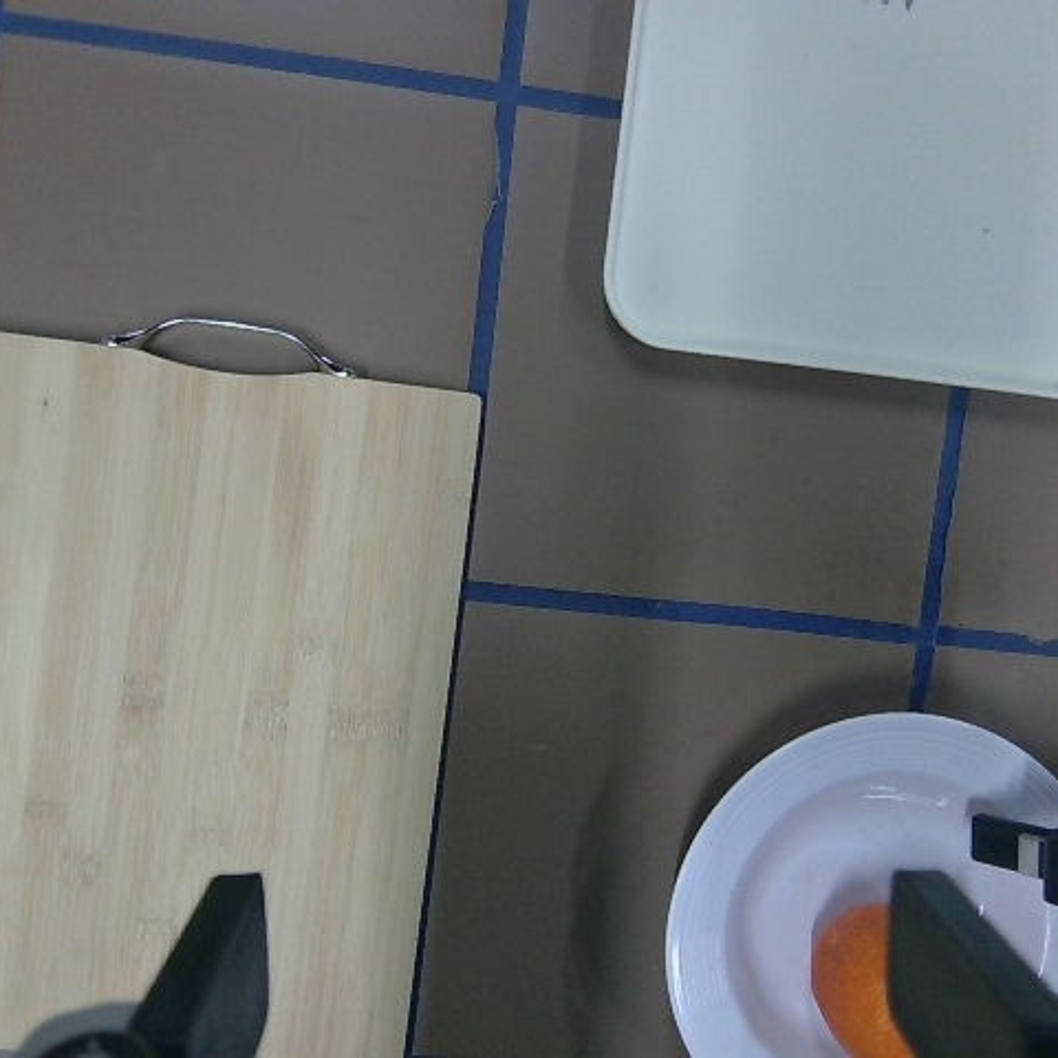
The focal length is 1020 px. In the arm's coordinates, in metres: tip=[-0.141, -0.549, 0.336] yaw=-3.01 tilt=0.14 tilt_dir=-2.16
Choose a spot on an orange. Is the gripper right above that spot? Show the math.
Orange: pixel (851, 946)
Spot straight below the gripper: (456, 645)
Offset right in the picture ~ 0.182 m
Offset up in the picture ~ -0.142 m
Picture right, in the arm's axes = (cos(yaw), sin(yaw)) = (cos(-3.01), sin(-3.01)) = (-0.991, -0.131)
Picture up, in the arm's axes = (-sin(yaw), cos(yaw)) = (0.131, -0.991)
Move = offset right * picture right + offset up * picture up = 0.182 * (-0.991, -0.131) + (-0.142) * (0.131, -0.991) = (-0.199, 0.117) m
Goal = tip + move = (-0.141, -0.549) + (-0.199, 0.117) = (-0.340, -0.432) m
Distance to move = sqrt((-0.199)**2 + 0.117**2) = 0.231 m
Lined up (within 0.02 m)? 0.231 >= 0.02, so no
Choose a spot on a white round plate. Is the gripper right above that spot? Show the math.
White round plate: pixel (862, 799)
Spot straight below the gripper: (456, 645)
Offset right in the picture ~ 0.200 m
Offset up in the picture ~ -0.080 m
Picture right, in the arm's axes = (cos(yaw), sin(yaw)) = (cos(-3.01), sin(-3.01)) = (-0.991, -0.131)
Picture up, in the arm's axes = (-sin(yaw), cos(yaw)) = (0.131, -0.991)
Move = offset right * picture right + offset up * picture up = 0.200 * (-0.991, -0.131) + (-0.080) * (0.131, -0.991) = (-0.209, 0.053) m
Goal = tip + move = (-0.141, -0.549) + (-0.209, 0.053) = (-0.350, -0.496) m
Distance to move = sqrt((-0.209)**2 + 0.053**2) = 0.216 m
Lined up (within 0.02 m)? 0.216 >= 0.02, so no
